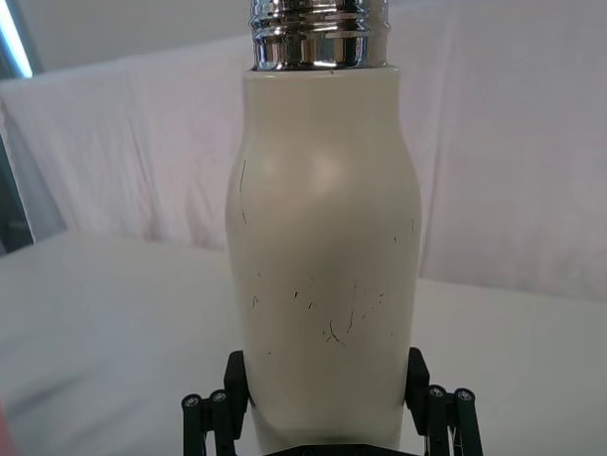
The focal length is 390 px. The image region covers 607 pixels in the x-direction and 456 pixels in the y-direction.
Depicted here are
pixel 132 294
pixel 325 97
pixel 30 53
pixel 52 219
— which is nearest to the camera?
pixel 325 97

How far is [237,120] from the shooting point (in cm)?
59.9

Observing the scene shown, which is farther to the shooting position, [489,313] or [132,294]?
[132,294]

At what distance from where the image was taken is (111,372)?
0.392 meters

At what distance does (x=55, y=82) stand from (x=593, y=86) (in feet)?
2.867

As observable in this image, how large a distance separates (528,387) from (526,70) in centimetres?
31.2

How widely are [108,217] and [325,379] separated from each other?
0.849 m

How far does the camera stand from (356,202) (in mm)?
107

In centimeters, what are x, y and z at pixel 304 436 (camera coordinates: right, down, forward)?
(0.0, 7.6, 14.0)

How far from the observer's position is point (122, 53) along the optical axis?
3.216 feet

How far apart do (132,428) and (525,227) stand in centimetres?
46.0

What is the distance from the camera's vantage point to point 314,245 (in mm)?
110

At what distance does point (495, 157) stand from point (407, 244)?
387 millimetres

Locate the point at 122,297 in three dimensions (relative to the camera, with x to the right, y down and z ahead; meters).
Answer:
(-0.249, 0.096, 0.540)

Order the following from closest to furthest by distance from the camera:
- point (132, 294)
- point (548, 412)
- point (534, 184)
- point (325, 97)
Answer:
point (325, 97)
point (548, 412)
point (534, 184)
point (132, 294)

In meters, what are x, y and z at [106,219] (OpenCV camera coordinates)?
(-0.432, -0.019, 0.864)

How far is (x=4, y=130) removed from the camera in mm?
898

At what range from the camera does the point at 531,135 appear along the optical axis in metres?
0.421

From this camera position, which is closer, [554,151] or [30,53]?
[554,151]

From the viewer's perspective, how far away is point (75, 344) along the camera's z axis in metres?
0.447

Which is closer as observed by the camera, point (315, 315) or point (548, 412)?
point (315, 315)

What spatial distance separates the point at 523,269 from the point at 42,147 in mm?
967

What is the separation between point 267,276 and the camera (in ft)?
0.388
